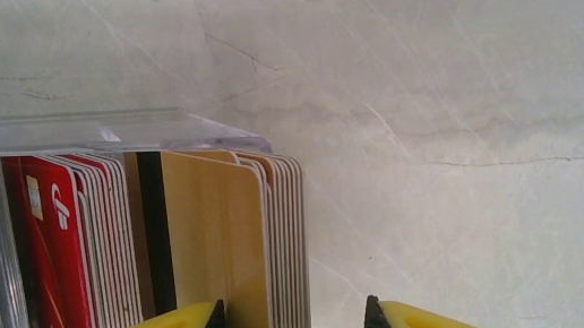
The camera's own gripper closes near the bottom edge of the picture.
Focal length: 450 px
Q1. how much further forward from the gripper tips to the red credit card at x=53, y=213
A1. approximately 0.013m

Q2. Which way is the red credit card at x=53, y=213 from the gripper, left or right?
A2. left

